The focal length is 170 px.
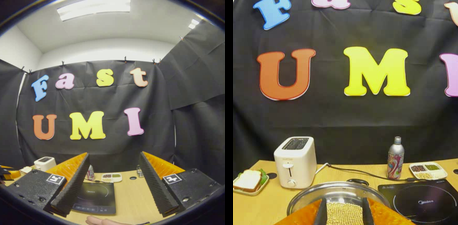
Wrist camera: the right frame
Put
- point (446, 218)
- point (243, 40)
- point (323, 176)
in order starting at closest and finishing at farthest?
point (446, 218), point (323, 176), point (243, 40)

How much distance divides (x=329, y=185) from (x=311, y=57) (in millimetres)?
672

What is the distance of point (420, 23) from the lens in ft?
2.608

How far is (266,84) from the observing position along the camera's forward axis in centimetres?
78.6

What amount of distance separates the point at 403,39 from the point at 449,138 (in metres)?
0.687

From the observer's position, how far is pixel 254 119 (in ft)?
2.608

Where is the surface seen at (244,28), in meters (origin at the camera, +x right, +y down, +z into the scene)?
(-0.592, -0.580, 0.722)

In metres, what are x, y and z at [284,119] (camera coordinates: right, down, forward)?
(-0.312, 0.037, 0.812)

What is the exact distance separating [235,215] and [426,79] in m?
1.066

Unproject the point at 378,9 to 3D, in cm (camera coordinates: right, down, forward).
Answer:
(17.7, -68.1, 77.4)

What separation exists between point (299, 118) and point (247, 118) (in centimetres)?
29.6

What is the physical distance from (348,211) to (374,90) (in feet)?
2.112

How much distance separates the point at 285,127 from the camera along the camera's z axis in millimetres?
816

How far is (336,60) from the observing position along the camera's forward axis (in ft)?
2.635

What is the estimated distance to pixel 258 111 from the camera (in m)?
0.794

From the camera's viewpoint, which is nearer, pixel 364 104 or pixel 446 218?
pixel 446 218

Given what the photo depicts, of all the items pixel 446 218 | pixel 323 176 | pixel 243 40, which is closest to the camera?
pixel 446 218

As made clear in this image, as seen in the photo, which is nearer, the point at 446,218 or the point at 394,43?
the point at 446,218

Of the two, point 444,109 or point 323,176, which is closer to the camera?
point 323,176

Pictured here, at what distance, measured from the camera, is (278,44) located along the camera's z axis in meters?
0.768

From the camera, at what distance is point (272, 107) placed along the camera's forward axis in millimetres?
801

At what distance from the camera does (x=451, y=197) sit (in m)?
0.351

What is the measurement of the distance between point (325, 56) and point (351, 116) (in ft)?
1.215
